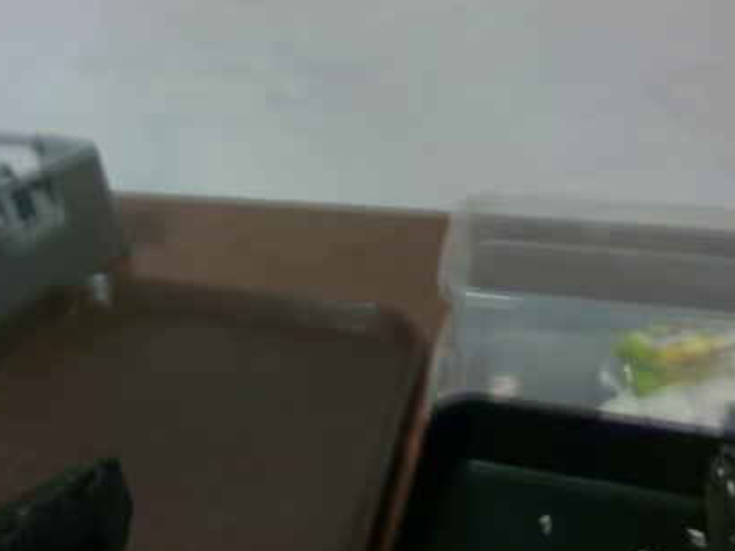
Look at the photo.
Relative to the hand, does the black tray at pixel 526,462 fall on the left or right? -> Looks like right.
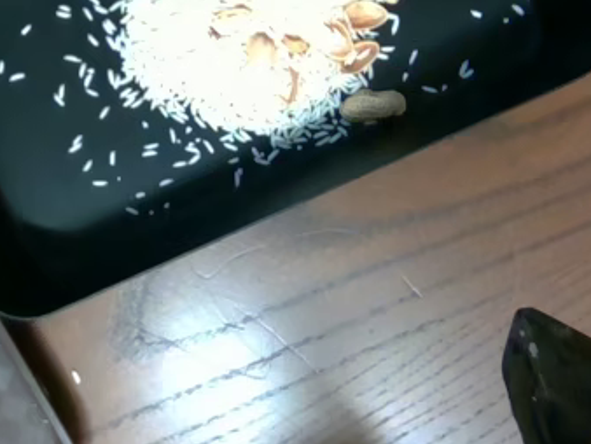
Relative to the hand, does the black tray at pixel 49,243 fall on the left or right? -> Looks like left.
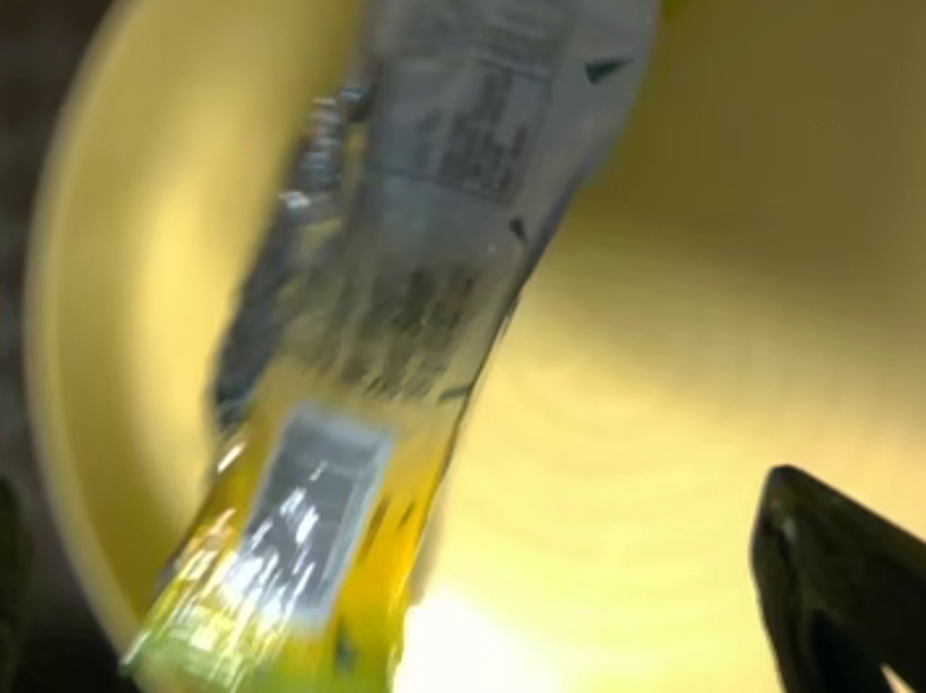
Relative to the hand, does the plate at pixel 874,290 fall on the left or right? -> Looks like right.
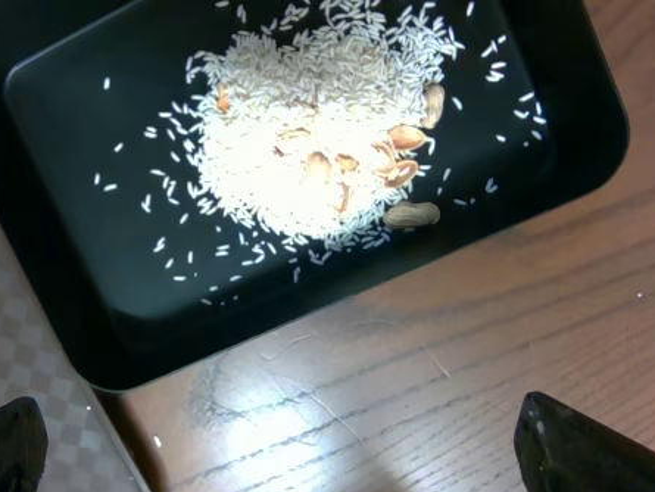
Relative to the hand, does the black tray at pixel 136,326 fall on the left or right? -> Looks like left.
